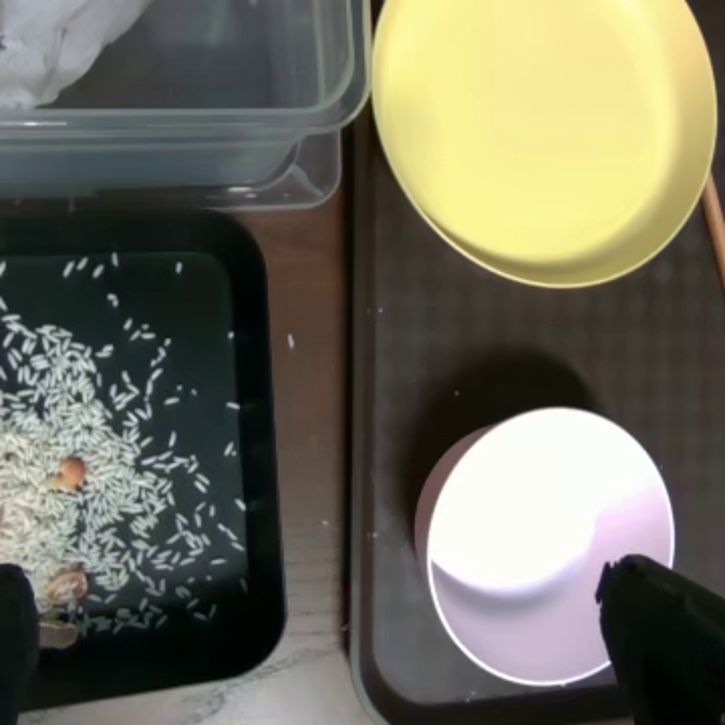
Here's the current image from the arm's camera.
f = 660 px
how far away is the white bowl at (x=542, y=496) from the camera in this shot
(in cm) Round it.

That's 32cm.

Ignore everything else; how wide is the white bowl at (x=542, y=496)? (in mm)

I'd put it at 114mm.

